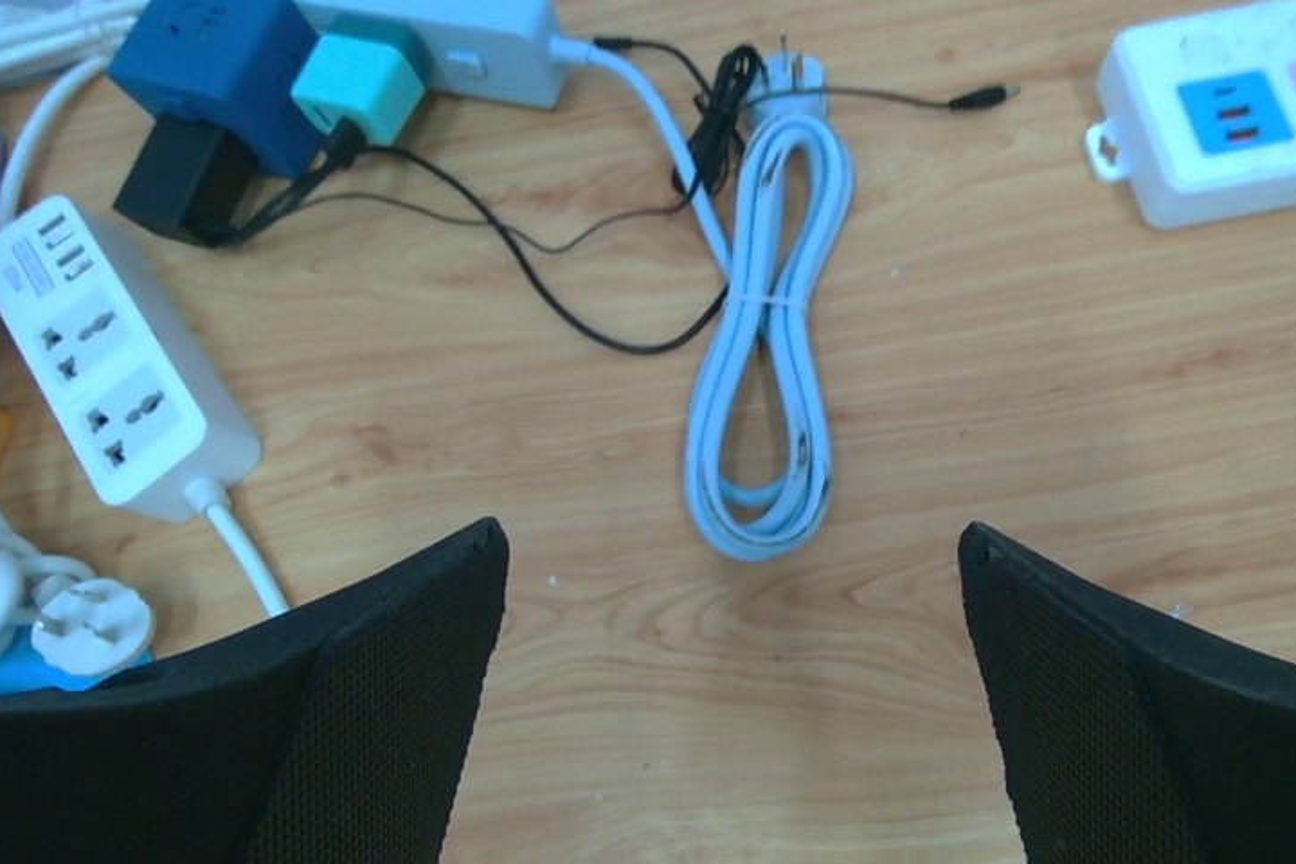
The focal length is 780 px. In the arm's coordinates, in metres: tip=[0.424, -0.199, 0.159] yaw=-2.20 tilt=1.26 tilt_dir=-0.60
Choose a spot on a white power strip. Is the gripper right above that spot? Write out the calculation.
White power strip: at (1287, 103)
Spot straight below the gripper: (775, 640)
Error right in the image ≈ 0.197 m
Error up in the image ≈ 0.190 m
Image right, in the arm's axes = (cos(yaw), sin(yaw)) = (cos(-2.20), sin(-2.20)) = (-0.589, -0.808)
Image up, in the arm's axes = (-sin(yaw), cos(yaw)) = (0.808, -0.589)
Move = error right × image right + error up × image up = 0.197 × (-0.589, -0.808) + 0.190 × (0.808, -0.589) = (0.037, -0.271) m
Target = tip + move = (0.424, -0.199) + (0.037, -0.271) = (0.461, -0.470) m
Distance to move = √(0.037² + (-0.271)²) = 0.274 m
Lined up (within 0.02 m)? 0.274 ≥ 0.02, so no
